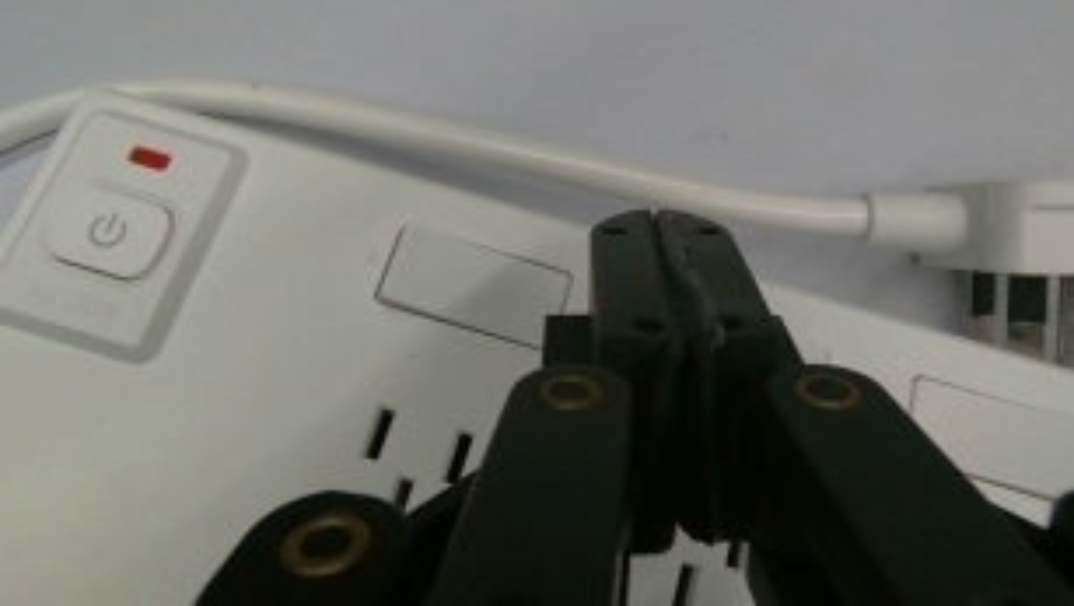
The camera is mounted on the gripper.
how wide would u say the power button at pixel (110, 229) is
1.8 cm
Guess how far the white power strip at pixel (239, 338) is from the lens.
12.0 cm
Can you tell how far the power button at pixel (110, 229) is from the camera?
12.1 cm
